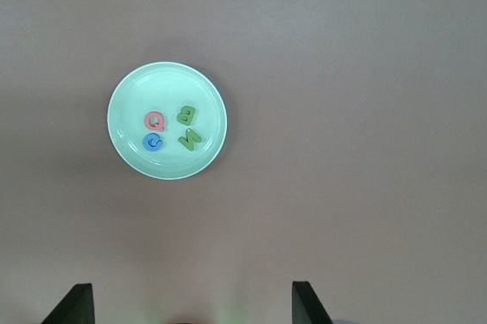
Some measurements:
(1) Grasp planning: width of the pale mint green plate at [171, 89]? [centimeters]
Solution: Maybe 19.6 centimeters.
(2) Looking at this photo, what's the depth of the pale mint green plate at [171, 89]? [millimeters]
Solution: Its depth is about 564 millimeters.
